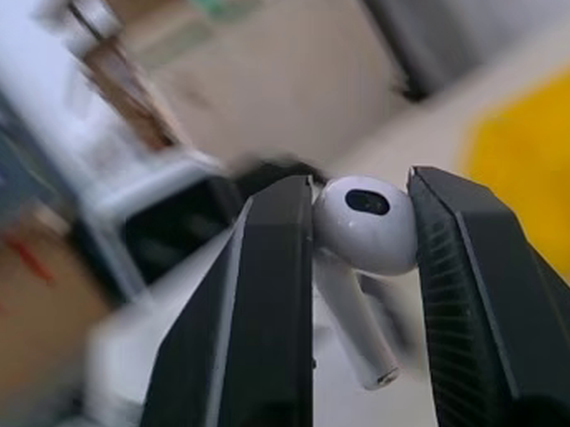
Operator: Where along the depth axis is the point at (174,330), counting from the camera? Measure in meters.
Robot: Approximately 0.07 meters
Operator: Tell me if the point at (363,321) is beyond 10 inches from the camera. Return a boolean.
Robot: False
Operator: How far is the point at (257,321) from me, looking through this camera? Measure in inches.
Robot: Approximately 3 inches
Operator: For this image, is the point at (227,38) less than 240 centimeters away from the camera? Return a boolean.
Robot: True
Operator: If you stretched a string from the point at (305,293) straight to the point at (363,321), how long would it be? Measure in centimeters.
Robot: Approximately 5 centimeters
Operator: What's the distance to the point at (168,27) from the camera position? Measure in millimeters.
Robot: Approximately 1010 millimeters
